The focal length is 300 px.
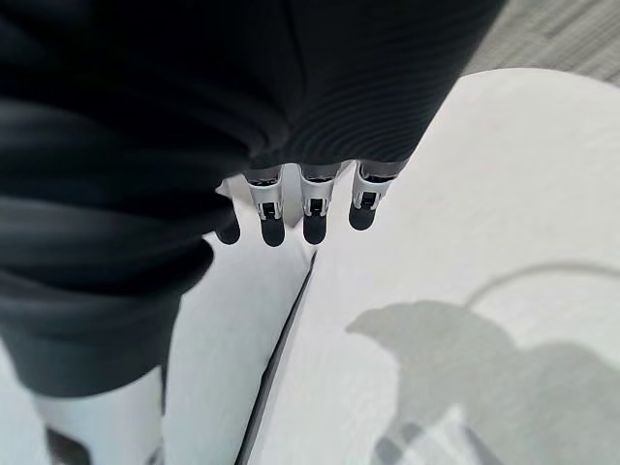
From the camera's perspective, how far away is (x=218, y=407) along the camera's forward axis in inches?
11.22

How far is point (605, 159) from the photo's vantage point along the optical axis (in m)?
0.230

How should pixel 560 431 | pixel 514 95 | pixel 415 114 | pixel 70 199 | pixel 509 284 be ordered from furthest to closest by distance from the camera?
pixel 514 95 → pixel 509 284 → pixel 560 431 → pixel 415 114 → pixel 70 199

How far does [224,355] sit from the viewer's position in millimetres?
292

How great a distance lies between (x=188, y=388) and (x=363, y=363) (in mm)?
171

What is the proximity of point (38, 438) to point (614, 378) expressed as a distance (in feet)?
1.370

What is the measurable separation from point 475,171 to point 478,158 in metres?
0.016

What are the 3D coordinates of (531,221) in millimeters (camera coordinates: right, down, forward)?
(194, -21, 252)

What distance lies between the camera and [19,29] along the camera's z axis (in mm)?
39

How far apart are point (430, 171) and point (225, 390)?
325 mm

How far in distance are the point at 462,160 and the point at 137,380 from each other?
0.361m

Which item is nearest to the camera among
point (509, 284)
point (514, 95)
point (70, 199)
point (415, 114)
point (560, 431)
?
point (70, 199)

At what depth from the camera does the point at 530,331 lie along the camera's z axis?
22.0 centimetres

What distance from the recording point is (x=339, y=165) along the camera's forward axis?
0.112 meters

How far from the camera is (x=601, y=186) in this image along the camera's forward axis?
8.86 inches

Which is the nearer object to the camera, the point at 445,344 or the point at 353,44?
the point at 353,44

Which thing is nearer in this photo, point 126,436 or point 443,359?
point 126,436

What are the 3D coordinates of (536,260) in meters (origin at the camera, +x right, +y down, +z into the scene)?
(0.186, 0.010, 0.237)

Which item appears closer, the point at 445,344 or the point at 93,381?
the point at 93,381

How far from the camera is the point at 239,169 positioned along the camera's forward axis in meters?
0.069

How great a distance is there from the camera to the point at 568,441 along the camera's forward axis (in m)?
0.181

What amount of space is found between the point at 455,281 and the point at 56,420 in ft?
0.950

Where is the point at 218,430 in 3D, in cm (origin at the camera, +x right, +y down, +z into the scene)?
(-7.1, 17.0, 28.5)
